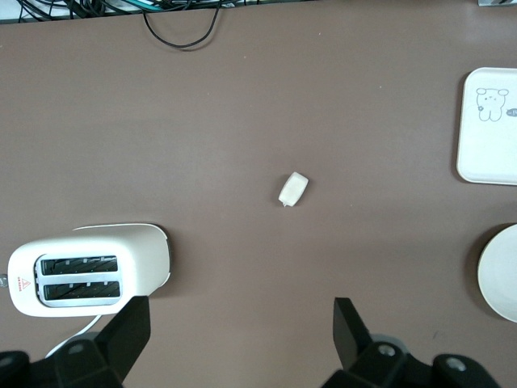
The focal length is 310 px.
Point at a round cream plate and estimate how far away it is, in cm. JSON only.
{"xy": [501, 276], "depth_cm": 61.8}
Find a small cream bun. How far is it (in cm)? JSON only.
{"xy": [292, 190], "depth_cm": 59.7}
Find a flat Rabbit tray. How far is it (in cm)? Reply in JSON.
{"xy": [489, 130], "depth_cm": 61.0}
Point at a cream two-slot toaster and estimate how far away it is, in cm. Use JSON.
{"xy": [85, 271], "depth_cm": 53.3}
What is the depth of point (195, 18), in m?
0.634
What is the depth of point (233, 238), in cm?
64.5
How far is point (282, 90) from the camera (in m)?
0.631
